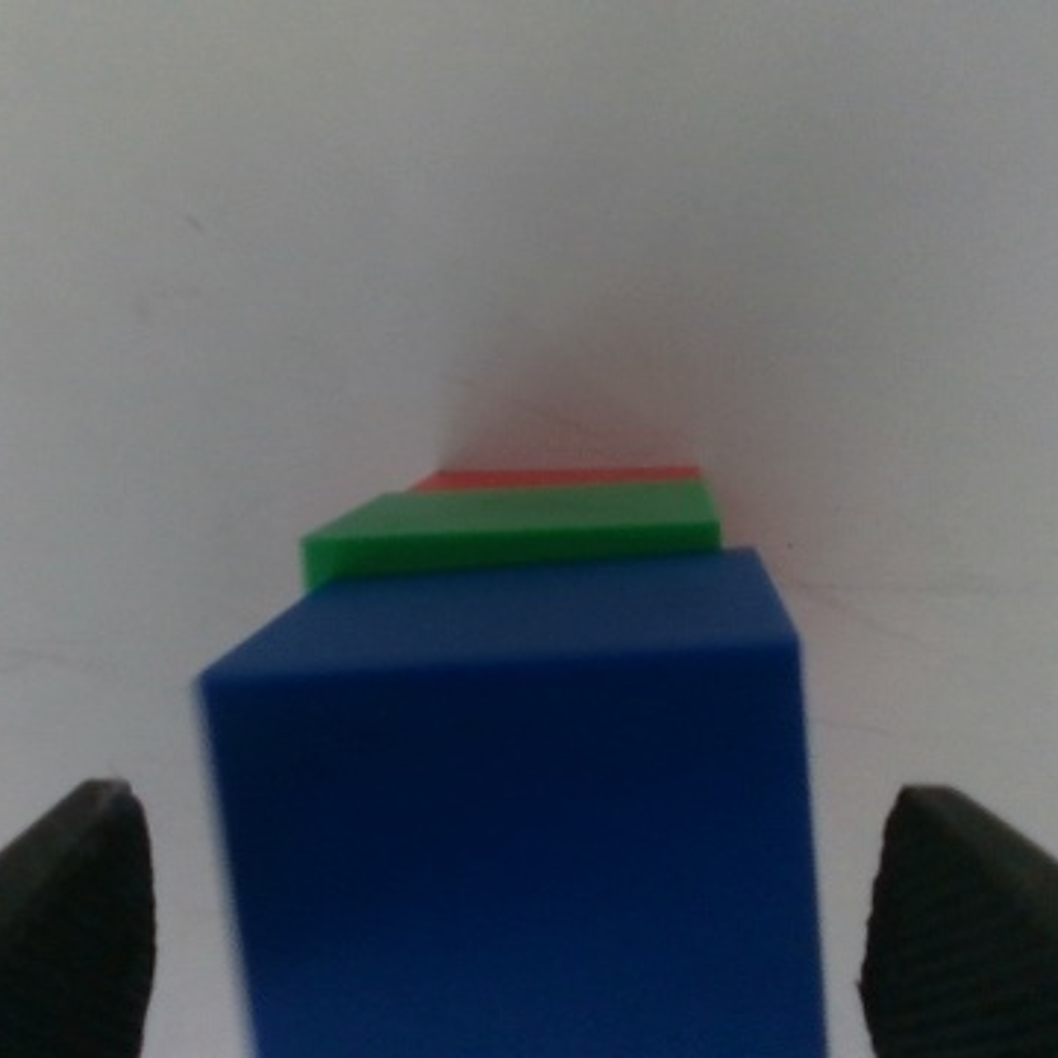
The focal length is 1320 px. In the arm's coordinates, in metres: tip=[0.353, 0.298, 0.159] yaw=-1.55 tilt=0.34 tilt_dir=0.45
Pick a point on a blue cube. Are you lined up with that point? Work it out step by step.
Blue cube: at (506, 736)
Where the gripper would land: (504, 864)
Gap right in the picture ≈ 0.000 m
Gap up in the picture ≈ 0.013 m
Picture right, in the arm's axes = (cos(yaw), sin(yaw)) = (cos(-1.55), sin(-1.55)) = (0.021, -1.000)
Picture up, in the arm's axes = (-sin(yaw), cos(yaw)) = (1.000, 0.021)
Move = gap right × picture right + gap up × picture up = 0.000 × (0.021, -1.000) + 0.013 × (1.000, 0.021) = (0.013, 0.000) m
Goal = tip + move = (0.353, 0.298) + (0.013, 0.000) = (0.366, 0.298) m
Length of the move = √(0.013² + 0.000²) = 0.013 m
Lined up (within 0.02 m)? 0.013 < 0.02, so yes
